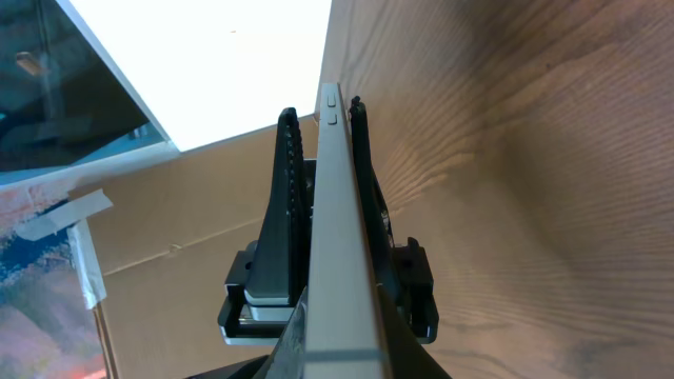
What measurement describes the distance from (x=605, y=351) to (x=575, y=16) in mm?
254

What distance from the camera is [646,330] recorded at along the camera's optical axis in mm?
234

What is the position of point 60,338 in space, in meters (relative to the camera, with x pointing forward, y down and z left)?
(0.665, 0.296, 0.536)

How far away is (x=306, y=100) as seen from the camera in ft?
2.591

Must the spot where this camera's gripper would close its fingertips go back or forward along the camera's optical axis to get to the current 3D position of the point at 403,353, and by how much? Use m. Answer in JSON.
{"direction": "back", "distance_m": 0.032}

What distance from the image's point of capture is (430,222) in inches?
18.86

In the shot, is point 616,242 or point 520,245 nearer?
point 616,242

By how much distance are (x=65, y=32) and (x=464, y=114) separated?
56.4 centimetres

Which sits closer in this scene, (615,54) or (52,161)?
(615,54)

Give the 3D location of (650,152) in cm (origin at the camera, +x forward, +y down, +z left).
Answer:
(19.6, -2.1, -18.4)

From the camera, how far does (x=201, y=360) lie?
0.680 metres

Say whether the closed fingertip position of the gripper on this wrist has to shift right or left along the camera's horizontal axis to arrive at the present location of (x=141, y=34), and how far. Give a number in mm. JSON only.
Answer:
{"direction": "left", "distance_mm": 273}

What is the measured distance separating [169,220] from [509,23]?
72.9cm

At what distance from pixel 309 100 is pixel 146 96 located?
33.6 cm

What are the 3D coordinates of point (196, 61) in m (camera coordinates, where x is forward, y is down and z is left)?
(0.564, -0.209, 0.228)

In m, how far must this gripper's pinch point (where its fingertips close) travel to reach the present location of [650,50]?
0.219

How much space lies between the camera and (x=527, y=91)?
261 millimetres

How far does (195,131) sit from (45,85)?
25.9 centimetres

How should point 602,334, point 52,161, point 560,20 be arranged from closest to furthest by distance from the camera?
point 560,20, point 602,334, point 52,161

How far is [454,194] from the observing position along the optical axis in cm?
40.0

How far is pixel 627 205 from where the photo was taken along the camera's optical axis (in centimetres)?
21.8

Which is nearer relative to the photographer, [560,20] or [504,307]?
[560,20]

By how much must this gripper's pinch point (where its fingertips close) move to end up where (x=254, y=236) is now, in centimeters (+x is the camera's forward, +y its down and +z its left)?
(67.1, 7.4, 17.8)

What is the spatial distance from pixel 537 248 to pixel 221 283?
2.030 ft

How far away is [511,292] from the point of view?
1.175 ft

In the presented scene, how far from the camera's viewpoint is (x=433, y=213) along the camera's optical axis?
0.460 meters

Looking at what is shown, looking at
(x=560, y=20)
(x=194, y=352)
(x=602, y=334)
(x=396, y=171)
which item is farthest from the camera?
(x=194, y=352)
